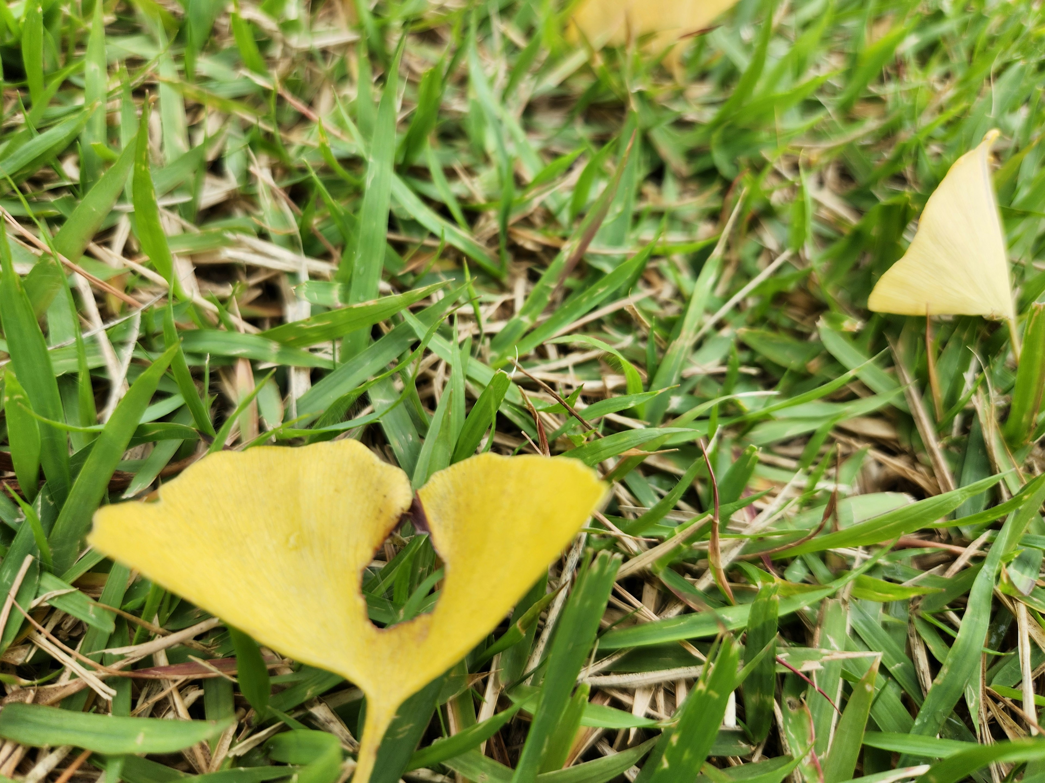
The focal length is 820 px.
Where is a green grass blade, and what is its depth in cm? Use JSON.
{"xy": [104, 466], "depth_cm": 11.2}
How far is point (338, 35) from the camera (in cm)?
16.6
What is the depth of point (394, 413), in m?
0.127
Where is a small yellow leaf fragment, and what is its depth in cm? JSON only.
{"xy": [953, 249], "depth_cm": 13.5}
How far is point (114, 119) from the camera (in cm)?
14.7
